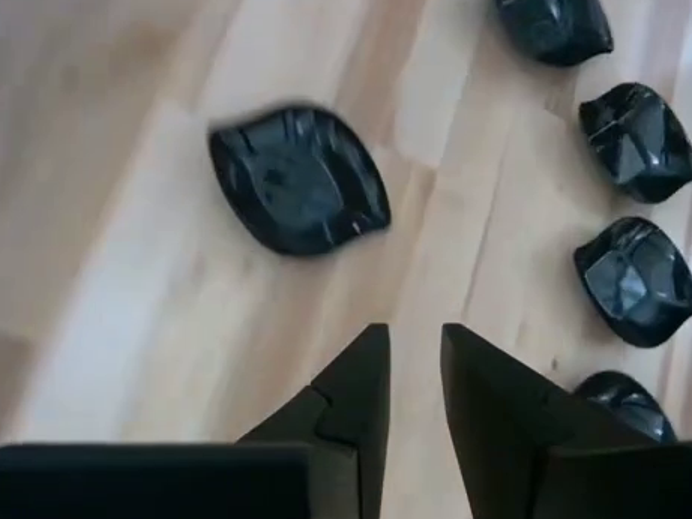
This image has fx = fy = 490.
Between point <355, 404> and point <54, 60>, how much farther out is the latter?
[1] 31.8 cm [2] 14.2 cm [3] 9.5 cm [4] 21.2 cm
4
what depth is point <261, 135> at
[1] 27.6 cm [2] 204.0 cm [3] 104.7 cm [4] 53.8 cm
1
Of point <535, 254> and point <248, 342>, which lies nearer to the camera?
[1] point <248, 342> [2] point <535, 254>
1
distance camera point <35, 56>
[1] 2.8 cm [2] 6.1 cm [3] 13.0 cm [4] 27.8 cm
4
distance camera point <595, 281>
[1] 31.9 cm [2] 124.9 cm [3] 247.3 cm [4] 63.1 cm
1
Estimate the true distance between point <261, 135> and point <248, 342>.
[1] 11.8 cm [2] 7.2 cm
1
